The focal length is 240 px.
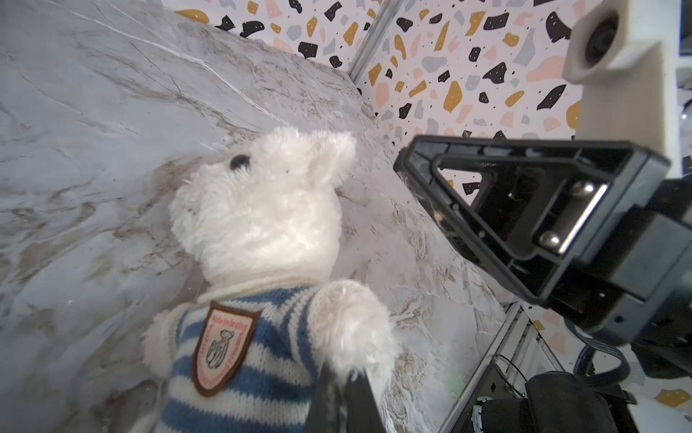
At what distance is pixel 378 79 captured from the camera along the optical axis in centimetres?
71.0

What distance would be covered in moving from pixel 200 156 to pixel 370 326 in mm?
309

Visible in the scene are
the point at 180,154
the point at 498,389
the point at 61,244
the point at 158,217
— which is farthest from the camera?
the point at 498,389

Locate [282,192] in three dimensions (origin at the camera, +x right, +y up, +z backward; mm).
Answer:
(-38, 21, -153)

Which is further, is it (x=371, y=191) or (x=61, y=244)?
(x=371, y=191)

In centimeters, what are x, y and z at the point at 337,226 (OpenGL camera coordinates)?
(-0.3, 0.1, -17.2)

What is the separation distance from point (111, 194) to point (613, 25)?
373 mm

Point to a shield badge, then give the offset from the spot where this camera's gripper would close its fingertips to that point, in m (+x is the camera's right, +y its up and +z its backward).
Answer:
[221,348], offset (-0.056, -0.002, -0.020)

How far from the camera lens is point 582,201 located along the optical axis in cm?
9.7

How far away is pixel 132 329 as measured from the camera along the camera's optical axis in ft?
0.629

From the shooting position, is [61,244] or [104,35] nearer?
[61,244]

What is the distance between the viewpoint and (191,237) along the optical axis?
0.155m

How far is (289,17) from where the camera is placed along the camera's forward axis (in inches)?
21.59

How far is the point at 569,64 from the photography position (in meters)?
0.140

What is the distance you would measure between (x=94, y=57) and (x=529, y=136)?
72.5 cm

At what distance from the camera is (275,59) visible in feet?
1.709

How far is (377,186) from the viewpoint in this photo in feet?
1.601

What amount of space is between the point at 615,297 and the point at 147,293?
296 mm
